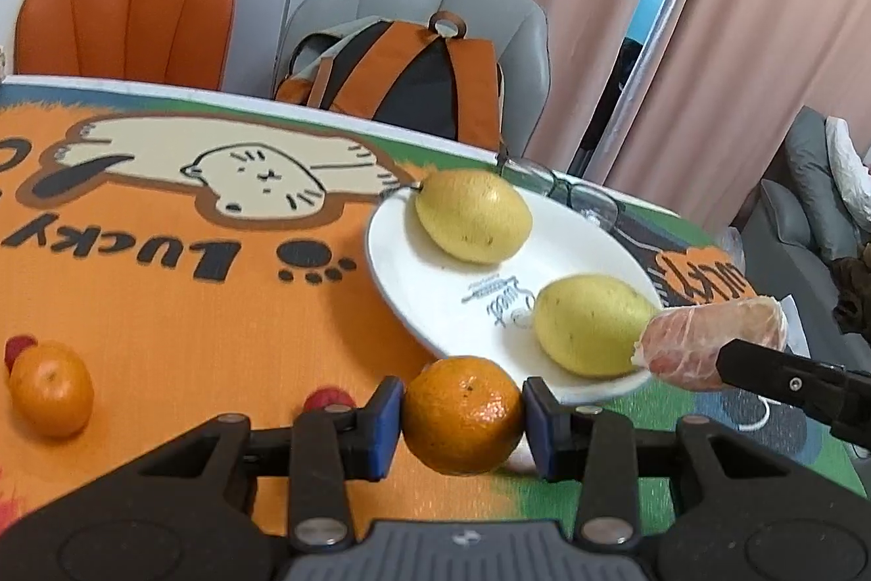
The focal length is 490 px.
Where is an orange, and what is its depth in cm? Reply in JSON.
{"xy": [460, 413], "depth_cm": 12.6}
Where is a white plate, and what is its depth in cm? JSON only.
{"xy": [463, 309], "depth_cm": 30.9}
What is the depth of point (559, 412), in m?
0.114
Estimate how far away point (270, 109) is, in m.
0.462
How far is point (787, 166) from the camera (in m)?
1.795
